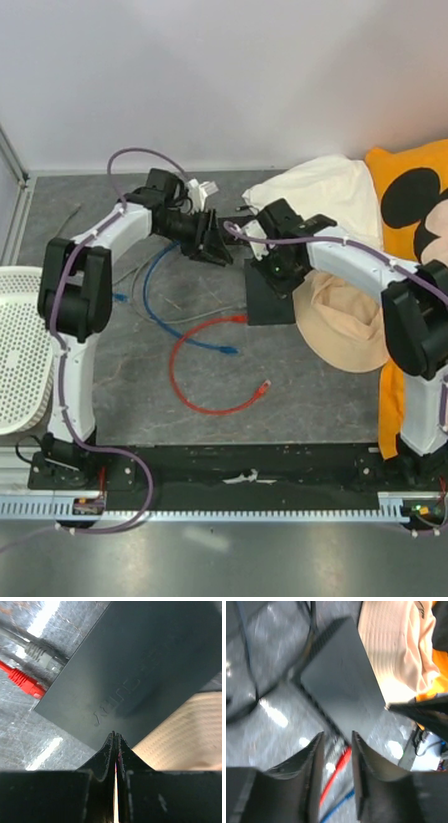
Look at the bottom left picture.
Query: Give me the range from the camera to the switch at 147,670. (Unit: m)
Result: ~0.147 m
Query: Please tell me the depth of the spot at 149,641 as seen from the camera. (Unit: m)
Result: ~0.136 m
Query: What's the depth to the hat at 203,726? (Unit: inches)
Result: ~6.4 in
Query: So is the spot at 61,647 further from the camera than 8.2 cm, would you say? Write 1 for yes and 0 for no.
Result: 1
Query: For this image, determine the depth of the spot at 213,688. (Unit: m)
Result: ~0.175 m
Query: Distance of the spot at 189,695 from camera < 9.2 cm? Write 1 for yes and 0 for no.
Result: 0
